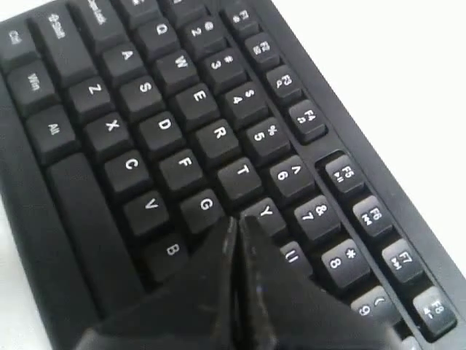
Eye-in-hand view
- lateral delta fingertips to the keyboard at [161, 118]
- Estimate: 3.1 cm to the left.
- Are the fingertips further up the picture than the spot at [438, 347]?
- Yes.
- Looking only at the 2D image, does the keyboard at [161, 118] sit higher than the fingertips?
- Yes.
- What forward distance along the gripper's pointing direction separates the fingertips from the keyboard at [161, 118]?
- Estimated 4.6 cm.
